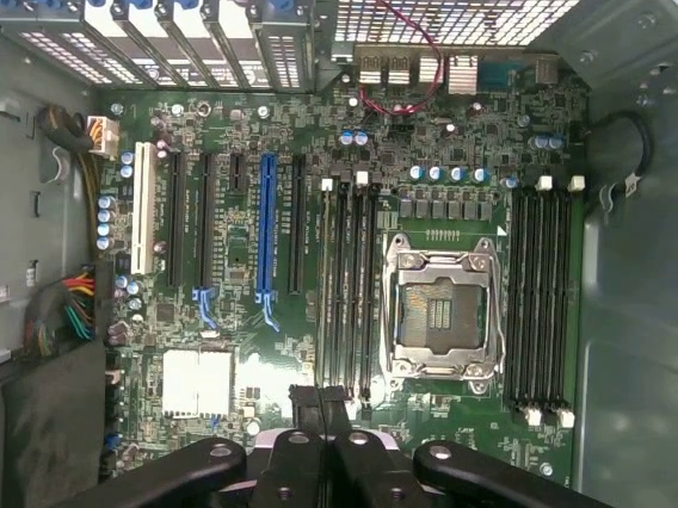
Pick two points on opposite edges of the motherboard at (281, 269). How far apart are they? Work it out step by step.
Actual size ≈ 30.7 cm
Edges: (115, 264), (579, 278)
Size in the image = √((579 - 115)² + (278 - 264)²) = 464 px
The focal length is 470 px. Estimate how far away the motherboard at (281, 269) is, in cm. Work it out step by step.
Depth = focal length · actual size / size in the image = 470 · 30.7 / 464 = 31.1 cm
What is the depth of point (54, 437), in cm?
24.2
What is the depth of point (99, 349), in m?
0.288
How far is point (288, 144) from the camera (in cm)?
31.4
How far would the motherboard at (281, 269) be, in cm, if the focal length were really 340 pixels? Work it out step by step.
Depth = focal length · actual size / size in the image = 340 · 30.7 / 464 = 22.5 cm
